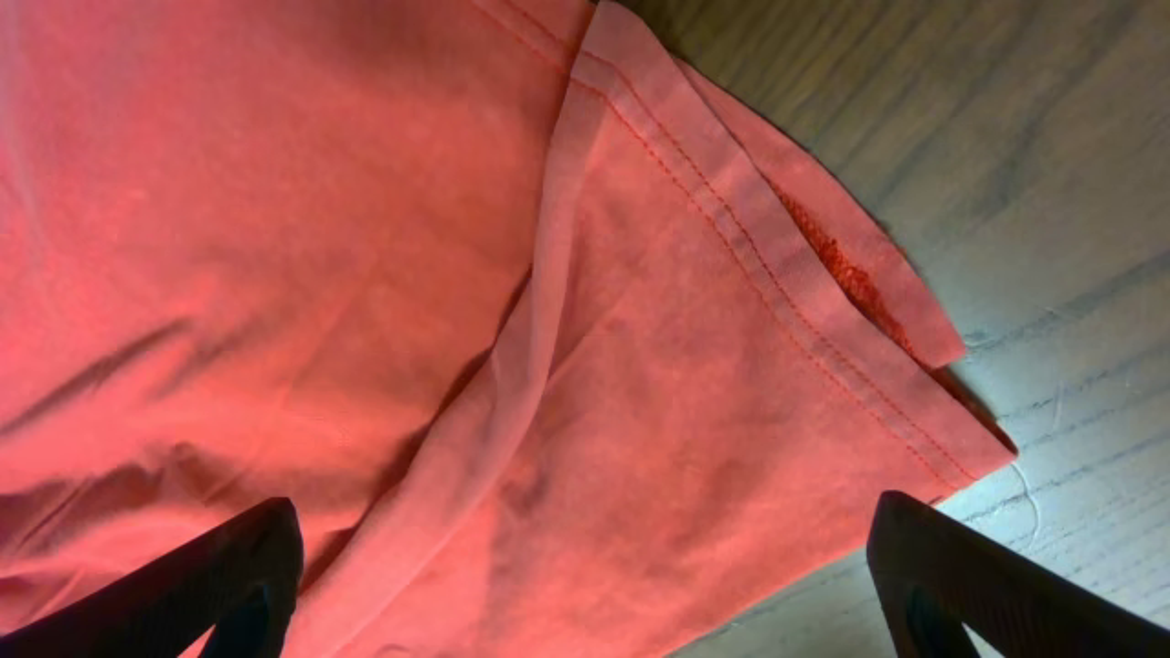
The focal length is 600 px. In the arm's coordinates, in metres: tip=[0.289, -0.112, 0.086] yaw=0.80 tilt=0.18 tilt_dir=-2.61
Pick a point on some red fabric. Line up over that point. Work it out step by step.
Red fabric: at (425, 293)
Where the gripper would land: (633, 330)
Offset right in the image ≈ -0.069 m
Offset up in the image ≈ 0.005 m
Image right, in the arm's axes = (cos(yaw), sin(yaw)) = (cos(0.80), sin(0.80)) = (0.697, 0.717)
Image up, in the arm's axes = (-sin(yaw), cos(yaw)) = (-0.717, 0.697)
Move = offset right * image right + offset up * image up = -0.069 * (0.697, 0.717) + 0.005 * (-0.717, 0.697) = (-0.052, -0.046) m
New position = tip + move = (0.289, -0.112) + (-0.052, -0.046) = (0.237, -0.158) m
Distance to move = sqrt((-0.052)^2 + (-0.046)^2) = 0.069 m
Lined up already (within 0.02 m)? 0.069 >= 0.02, so no
